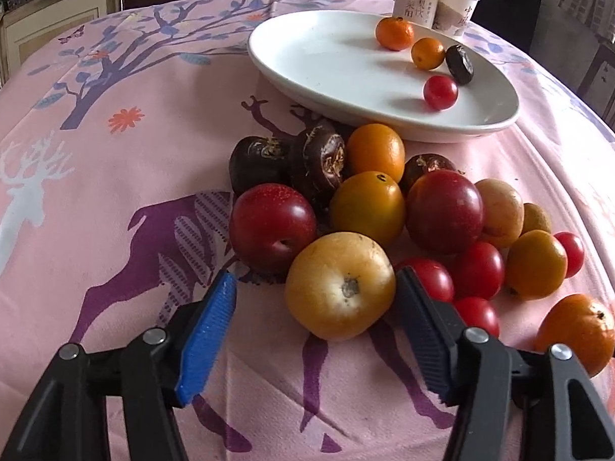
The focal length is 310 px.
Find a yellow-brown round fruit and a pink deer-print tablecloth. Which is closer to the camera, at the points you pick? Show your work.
Yellow-brown round fruit: at (339, 284), depth ≈ 10.7 cm
Pink deer-print tablecloth: at (67, 220), depth ≈ 14.5 cm
Depths: 10.7 < 14.5
Closer: yellow-brown round fruit
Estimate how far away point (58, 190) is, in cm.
15.8
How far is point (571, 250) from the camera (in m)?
0.14
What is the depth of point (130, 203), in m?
0.16
